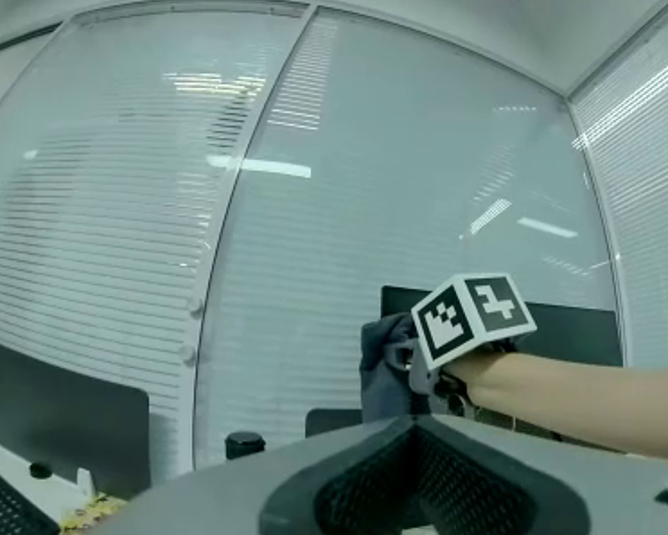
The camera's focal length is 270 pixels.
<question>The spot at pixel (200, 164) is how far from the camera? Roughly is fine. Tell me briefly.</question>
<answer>The estimated depth of the spot at pixel (200, 164) from the camera is 67 centimetres.</answer>
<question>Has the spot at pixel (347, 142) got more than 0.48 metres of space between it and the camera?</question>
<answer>Yes</answer>
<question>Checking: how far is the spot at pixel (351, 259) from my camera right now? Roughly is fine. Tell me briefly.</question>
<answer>The camera sees the spot at pixel (351, 259) at a depth of 62 centimetres.</answer>
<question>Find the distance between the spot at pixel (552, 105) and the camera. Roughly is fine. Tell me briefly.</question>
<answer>From the viewpoint of this photo, the spot at pixel (552, 105) is 92 centimetres away.</answer>
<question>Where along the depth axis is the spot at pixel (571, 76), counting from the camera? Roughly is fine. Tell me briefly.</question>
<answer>The camera is separated from the spot at pixel (571, 76) by 89 centimetres.</answer>
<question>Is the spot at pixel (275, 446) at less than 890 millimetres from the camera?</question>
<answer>Yes</answer>
